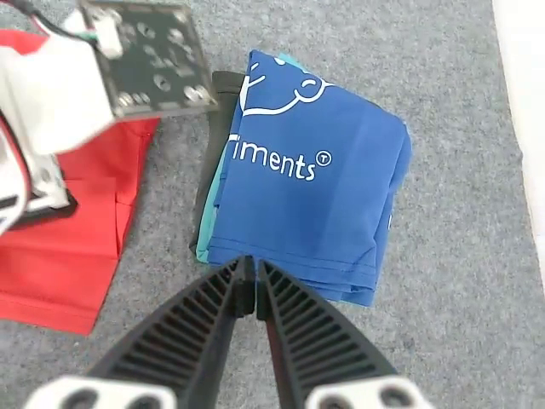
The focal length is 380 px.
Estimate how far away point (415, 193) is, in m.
0.40
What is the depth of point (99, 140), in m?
0.27
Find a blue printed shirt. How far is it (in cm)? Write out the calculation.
Pixel: (310, 187)
Edge pixels: (223, 153), (393, 202)
Size in pixels = √((393 - 223)² + (202 - 153)²) = 177 px
Actual size ≈ 13.9 cm
Distance = focal length × actual size / size in pixels = 380 × 13.9 / 177 = 29.8 cm
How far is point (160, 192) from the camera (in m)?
0.31
